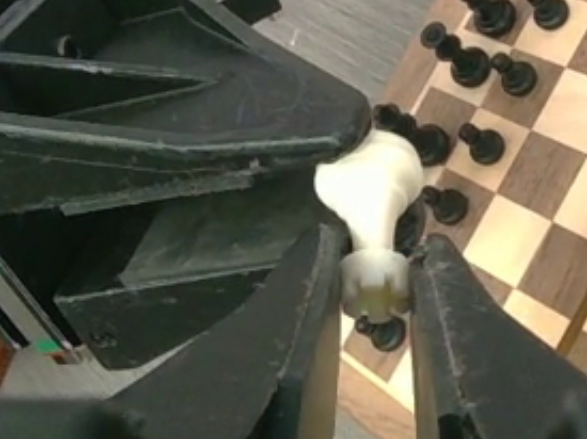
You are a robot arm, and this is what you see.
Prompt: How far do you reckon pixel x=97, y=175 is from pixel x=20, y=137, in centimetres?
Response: 1.4 cm

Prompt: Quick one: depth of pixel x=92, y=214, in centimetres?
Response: 20.3 cm

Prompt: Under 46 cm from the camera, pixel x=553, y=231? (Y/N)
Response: Y

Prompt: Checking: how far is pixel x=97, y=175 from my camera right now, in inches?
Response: 6.4 in

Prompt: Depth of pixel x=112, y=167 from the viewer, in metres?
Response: 0.160 m

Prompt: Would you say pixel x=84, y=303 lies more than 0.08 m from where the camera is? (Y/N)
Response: Y

